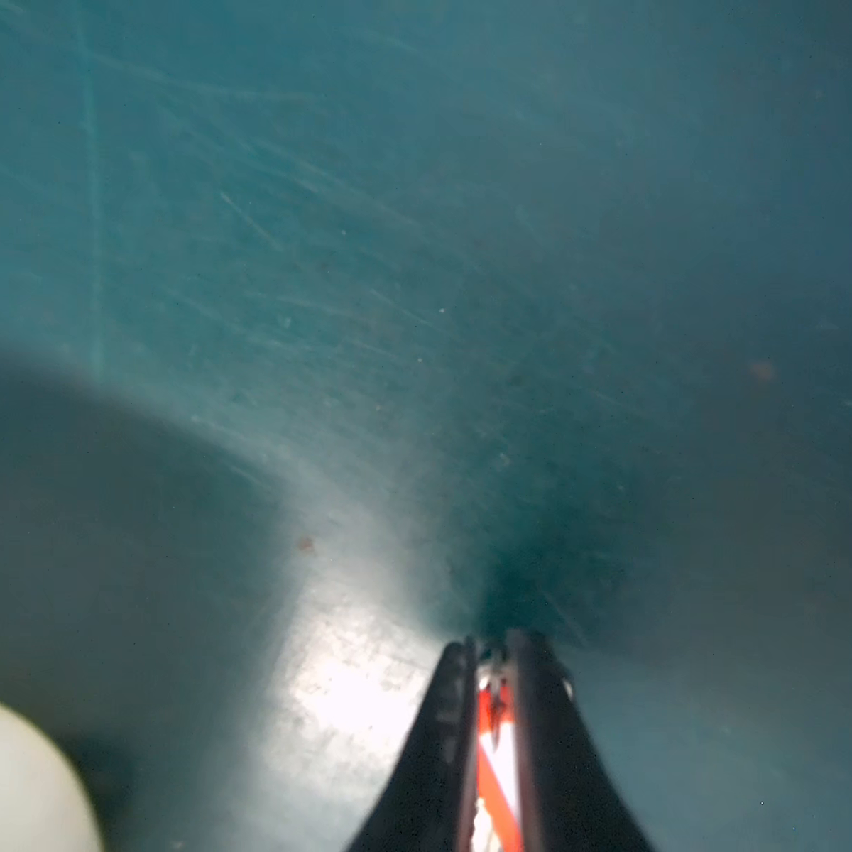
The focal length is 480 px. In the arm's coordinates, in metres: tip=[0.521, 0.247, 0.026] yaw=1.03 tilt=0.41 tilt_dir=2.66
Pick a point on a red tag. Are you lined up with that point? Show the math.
Red tag: at (494, 736)
Going straight down, the gripper lands at: (505, 675)
Offset right in the picture: about -0.003 m
Offset up in the picture: about -0.007 m
Picture right, in the arm's axes = (cos(yaw), sin(yaw)) = (cos(1.03), sin(1.03)) = (0.515, 0.857)
Picture up, in the arm's axes = (-sin(yaw), cos(yaw)) = (-0.857, 0.515)
Move = offset right * picture right + offset up * picture up = -0.003 * (0.515, 0.857) + (-0.007) * (-0.857, 0.515) = (0.004, -0.006) m
New position = tip + move = (0.521, 0.247) + (0.004, -0.006) = (0.525, 0.241) m
Distance to move = sqrt(0.004^2 + (-0.006)^2) = 0.007 m
Lined up (within 0.02 m)? 0.007 < 0.02, so yes
